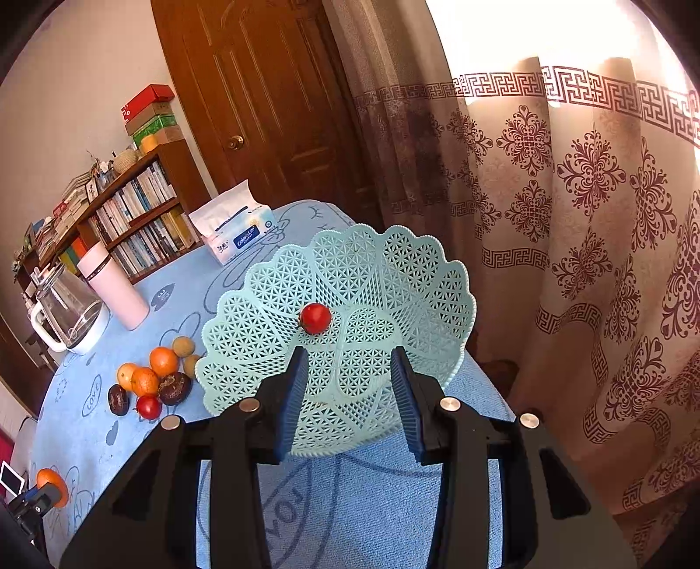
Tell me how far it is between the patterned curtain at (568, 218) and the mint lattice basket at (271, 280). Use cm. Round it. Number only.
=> 40
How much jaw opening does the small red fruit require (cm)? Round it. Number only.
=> 3
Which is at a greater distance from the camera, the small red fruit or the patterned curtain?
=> patterned curtain
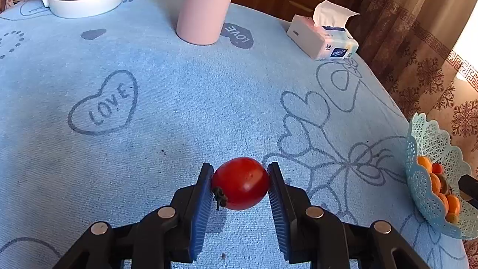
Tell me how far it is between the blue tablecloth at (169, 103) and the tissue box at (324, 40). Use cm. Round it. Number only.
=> 29
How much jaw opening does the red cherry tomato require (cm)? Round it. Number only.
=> 3
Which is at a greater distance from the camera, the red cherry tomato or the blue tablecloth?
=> blue tablecloth
